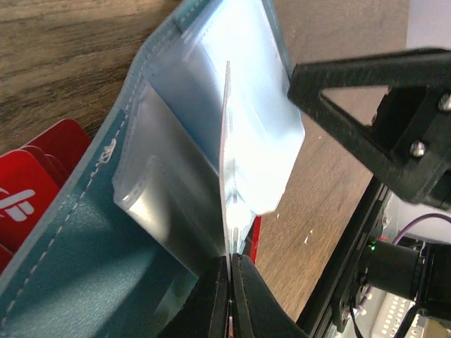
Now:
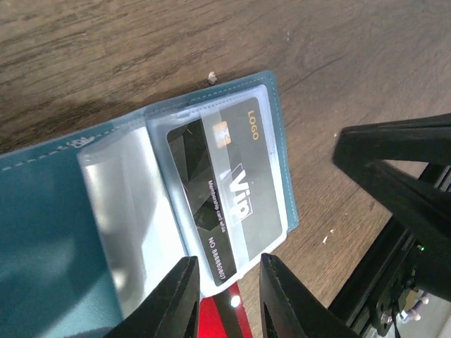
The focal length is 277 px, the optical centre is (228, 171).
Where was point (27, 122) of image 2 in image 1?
[41, 78]
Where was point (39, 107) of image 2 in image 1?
[58, 61]
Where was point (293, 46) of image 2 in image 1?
[296, 45]
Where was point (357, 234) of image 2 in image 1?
[328, 234]
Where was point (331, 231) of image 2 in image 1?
[311, 231]
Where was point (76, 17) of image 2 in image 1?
out of view
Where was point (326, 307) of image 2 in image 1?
[302, 308]
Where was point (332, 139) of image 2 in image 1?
[317, 141]
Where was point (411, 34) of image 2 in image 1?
[371, 54]
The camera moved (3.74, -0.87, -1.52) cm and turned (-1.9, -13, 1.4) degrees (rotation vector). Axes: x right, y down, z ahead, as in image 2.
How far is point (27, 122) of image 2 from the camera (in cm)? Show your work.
Match in image 1: (41, 78)
Lens distortion: small
Corrected for the turn = (41, 78) rotated by (1.9, 13, -1.4) degrees = (118, 82)
Parallax in x = 118 - 27 = 91 px
Pixels from centre = 118 - 228 = -110 px
Depth = (focal length * move right - pixels from centre * move ahead) / parallax = (277 * 3.74 - (-110) * (-1.52)) / 91 = (1035.98 - 167.2) / 91 = 868.78 / 91 = 9.5 cm
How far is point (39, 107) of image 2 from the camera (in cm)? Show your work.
Match in image 1: (58, 61)
Lens distortion: small
Corrected for the turn = (58, 61) rotated by (1.9, 13, -1.4) degrees = (131, 65)
Parallax in x = 131 - 39 = 92 px
Pixels from centre = 131 - 228 = -97 px
Depth = (focal length * move right - pixels from centre * move ahead) / parallax = (277 * 3.74 - (-97) * (-1.52)) / 92 = (1035.98 - 147.44) / 92 = 888.54 / 92 = 9.7 cm
